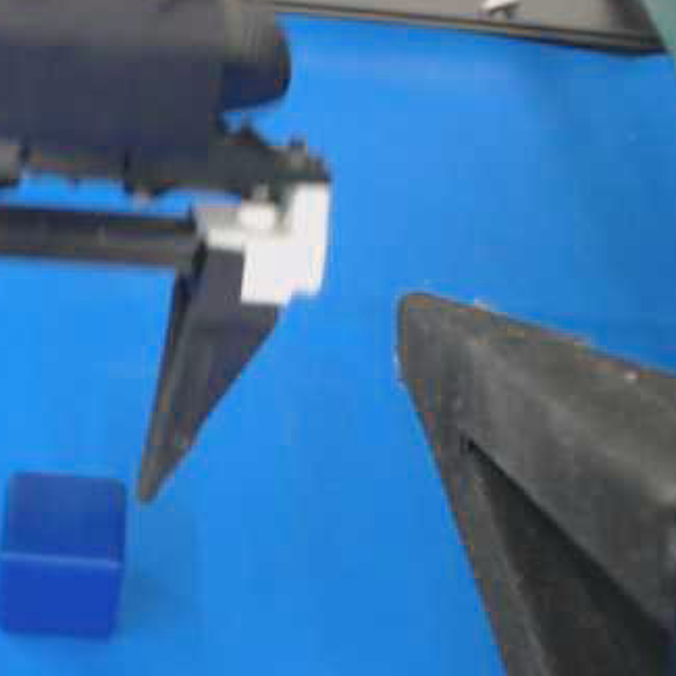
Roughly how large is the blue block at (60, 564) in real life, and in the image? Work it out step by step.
Actual size: about 5.1 cm
Edges: (56, 633), (66, 477)
Size in pixels = sqrt((66 - 56)^2 + (633 - 477)^2) = 156 px
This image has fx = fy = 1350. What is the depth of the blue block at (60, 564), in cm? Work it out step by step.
Distance from the camera = focal length * actual size / size in pixels = 1350 * 5.1 / 156 = 44.1 cm
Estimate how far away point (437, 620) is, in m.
0.48
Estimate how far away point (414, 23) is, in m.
0.79
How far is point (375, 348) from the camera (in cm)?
58.4
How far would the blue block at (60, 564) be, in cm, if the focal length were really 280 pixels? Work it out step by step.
Distance from the camera = focal length * actual size / size in pixels = 280 * 5.1 / 156 = 9.2 cm
